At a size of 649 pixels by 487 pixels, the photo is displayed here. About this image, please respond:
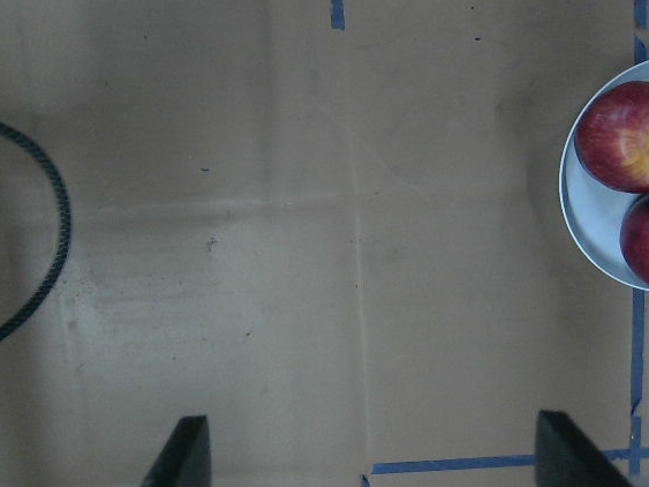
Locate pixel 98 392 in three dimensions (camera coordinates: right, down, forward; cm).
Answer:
(-19.5, 12.9, 46.6)

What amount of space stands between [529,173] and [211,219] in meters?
0.262

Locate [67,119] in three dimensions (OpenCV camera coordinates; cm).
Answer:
(-20.7, -10.0, 43.0)

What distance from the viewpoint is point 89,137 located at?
43.2 centimetres

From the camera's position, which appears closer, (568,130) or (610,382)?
(568,130)

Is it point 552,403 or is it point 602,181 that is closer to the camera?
point 602,181

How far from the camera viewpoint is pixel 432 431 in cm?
46.4

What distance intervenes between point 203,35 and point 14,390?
1.123 feet

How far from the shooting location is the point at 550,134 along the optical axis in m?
0.422

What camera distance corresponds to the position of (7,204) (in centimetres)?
44.2

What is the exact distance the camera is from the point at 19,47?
16.59 inches

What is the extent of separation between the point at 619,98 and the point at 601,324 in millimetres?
190

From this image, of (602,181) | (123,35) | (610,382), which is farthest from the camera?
(610,382)

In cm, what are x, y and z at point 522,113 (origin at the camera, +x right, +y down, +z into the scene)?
(15.8, -10.4, 42.0)

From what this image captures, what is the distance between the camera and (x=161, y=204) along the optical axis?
17.27 inches

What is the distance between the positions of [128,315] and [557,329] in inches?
14.24

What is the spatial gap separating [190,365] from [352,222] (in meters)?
0.184

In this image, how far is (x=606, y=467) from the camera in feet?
0.381

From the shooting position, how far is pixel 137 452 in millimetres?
474

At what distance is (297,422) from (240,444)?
5.4 cm

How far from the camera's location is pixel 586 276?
0.439 meters

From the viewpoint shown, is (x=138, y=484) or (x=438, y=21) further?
(x=138, y=484)

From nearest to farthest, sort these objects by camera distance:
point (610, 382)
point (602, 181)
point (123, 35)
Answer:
1. point (602, 181)
2. point (123, 35)
3. point (610, 382)
